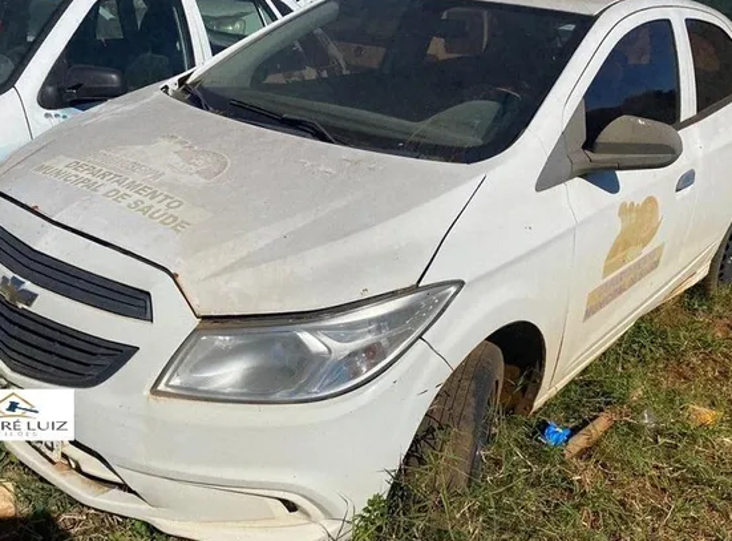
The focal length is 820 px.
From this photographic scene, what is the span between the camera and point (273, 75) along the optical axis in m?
3.30

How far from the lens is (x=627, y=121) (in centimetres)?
277

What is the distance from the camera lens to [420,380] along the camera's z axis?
2.18 metres

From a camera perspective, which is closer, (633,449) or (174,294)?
(174,294)

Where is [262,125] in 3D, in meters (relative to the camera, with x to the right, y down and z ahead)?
(-0.37, -0.51, 2.89)

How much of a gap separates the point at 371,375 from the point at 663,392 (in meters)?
2.08

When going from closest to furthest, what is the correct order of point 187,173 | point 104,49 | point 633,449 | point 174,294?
point 174,294 → point 187,173 → point 633,449 → point 104,49

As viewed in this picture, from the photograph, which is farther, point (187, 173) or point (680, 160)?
point (680, 160)

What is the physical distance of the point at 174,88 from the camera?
11.1 feet

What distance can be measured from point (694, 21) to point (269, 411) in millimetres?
2927

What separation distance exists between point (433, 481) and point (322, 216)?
85 cm

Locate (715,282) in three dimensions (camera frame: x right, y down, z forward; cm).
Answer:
(202, 7, 474)

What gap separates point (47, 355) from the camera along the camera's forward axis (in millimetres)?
2208

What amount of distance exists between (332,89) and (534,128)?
2.76 feet

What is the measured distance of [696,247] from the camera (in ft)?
13.0

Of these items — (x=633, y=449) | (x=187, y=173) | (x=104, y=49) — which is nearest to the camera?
(x=187, y=173)

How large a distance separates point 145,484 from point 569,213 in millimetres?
1547

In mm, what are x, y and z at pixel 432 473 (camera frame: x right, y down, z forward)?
(194, 594, 2388)

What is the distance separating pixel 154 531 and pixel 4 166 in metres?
1.33

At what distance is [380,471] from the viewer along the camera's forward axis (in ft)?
7.21

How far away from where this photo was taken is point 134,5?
14.0 ft

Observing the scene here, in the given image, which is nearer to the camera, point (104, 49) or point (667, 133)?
point (667, 133)

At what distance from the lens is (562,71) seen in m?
2.85
